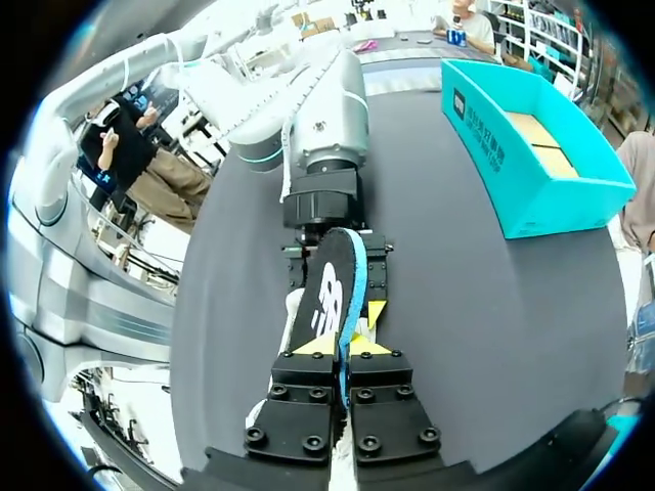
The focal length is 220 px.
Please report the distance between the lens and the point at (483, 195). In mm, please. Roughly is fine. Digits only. 288
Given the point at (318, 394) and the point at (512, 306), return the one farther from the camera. point at (512, 306)
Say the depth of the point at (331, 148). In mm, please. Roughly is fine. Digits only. 212
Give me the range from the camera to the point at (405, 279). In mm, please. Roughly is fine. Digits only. 274
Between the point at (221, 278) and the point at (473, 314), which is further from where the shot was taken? point at (221, 278)
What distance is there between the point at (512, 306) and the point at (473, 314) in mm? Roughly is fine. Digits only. 62
